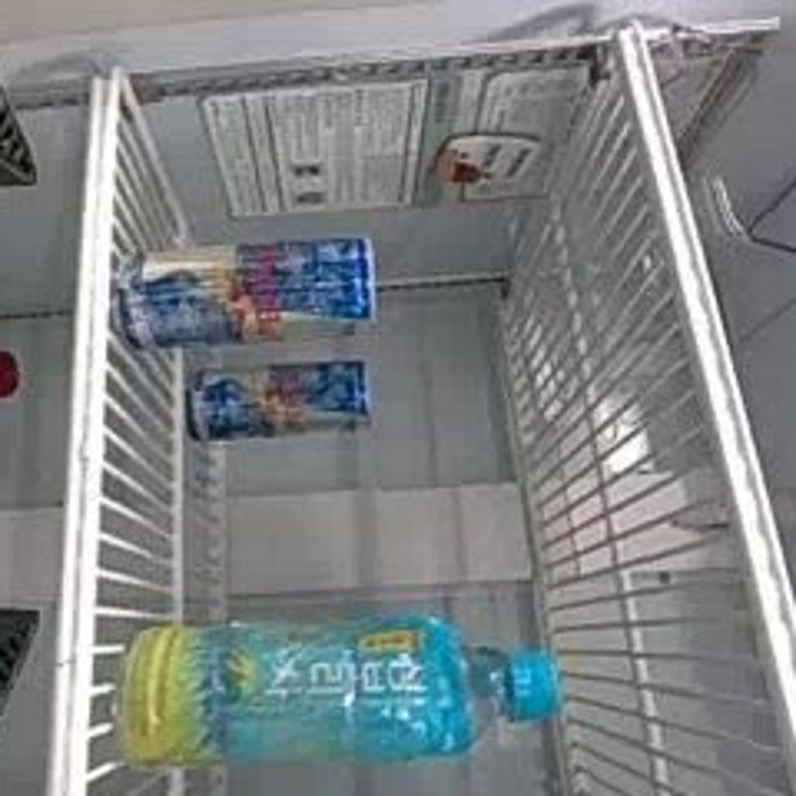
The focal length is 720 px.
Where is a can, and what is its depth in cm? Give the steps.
Position in the image: (306, 396)
Edges: (187, 405), (365, 395)
Apparent size = sqrt((365 - 187)^2 + (405 - 395)^2) = 178 px
Real size: about 12.7 cm
Distance = focal length * real size / apparent size = 720 * 12.7 / 178 = 51.4 cm
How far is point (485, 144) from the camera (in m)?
0.49
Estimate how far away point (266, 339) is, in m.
0.38
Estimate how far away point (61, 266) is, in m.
0.63
